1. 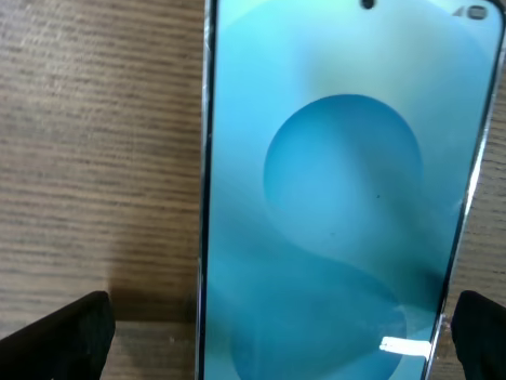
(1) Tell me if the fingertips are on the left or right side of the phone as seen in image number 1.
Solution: Left
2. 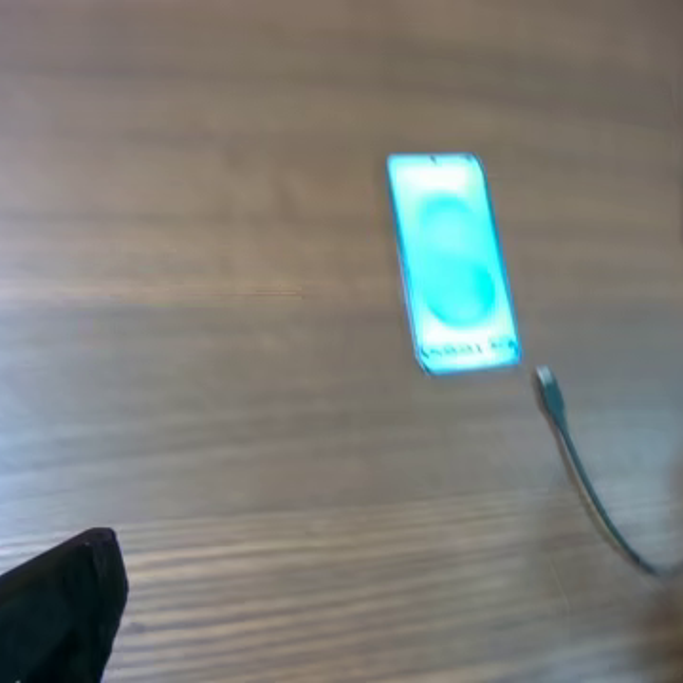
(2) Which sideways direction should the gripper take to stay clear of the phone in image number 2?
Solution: Left
